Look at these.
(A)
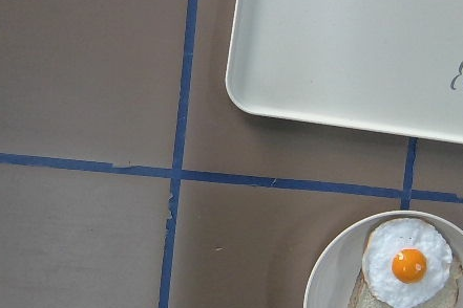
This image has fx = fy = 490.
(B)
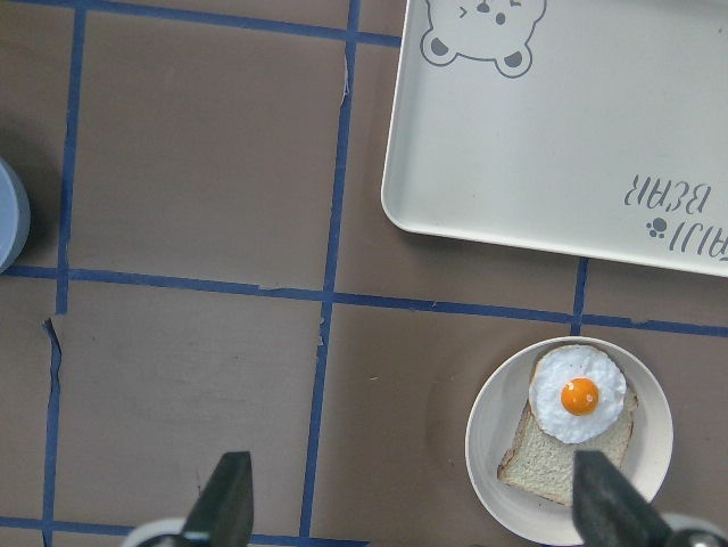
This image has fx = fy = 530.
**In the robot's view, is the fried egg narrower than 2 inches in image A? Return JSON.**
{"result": false}

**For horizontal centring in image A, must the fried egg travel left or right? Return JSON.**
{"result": "left"}

